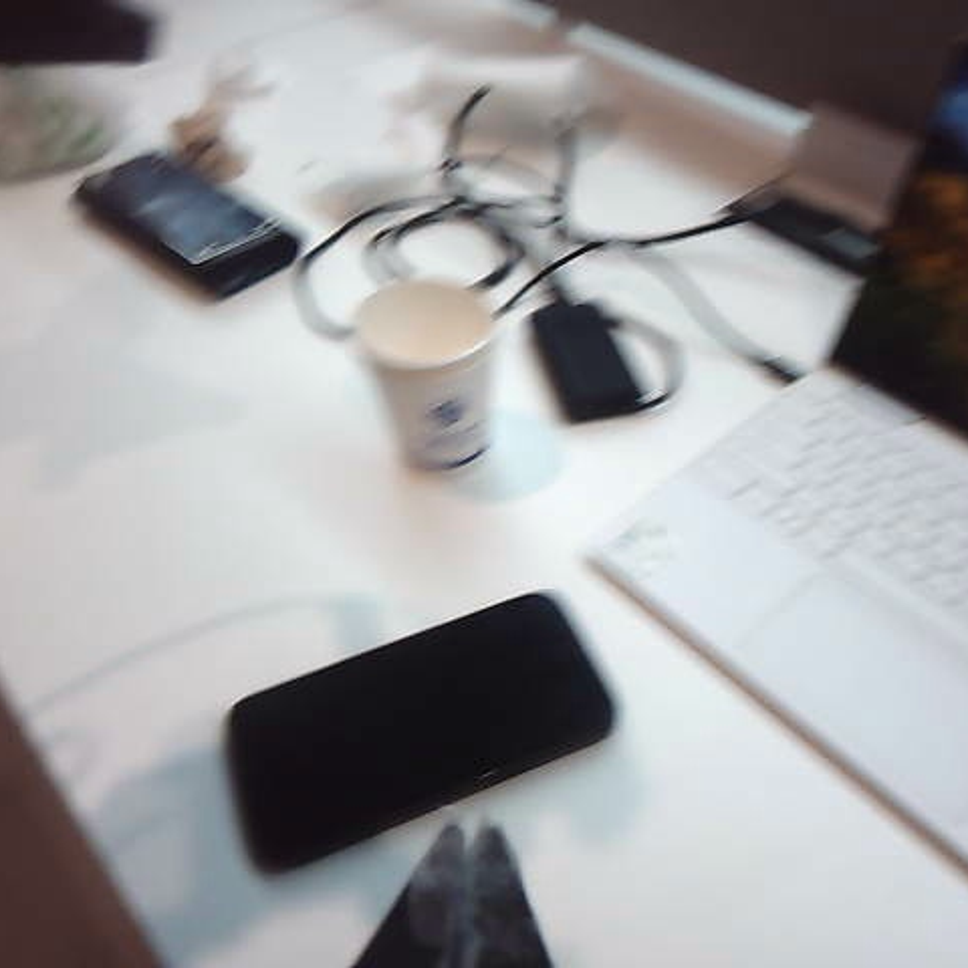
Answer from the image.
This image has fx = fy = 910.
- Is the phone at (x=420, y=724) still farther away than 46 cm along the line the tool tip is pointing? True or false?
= false
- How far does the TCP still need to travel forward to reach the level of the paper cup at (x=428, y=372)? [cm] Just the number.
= 33.8
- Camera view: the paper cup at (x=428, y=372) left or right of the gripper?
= left
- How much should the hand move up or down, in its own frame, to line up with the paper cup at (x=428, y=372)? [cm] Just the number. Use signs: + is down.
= 10.3
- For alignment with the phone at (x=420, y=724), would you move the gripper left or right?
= left
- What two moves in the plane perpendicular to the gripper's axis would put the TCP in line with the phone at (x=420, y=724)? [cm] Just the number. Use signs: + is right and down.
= (-5.2, 21.7)
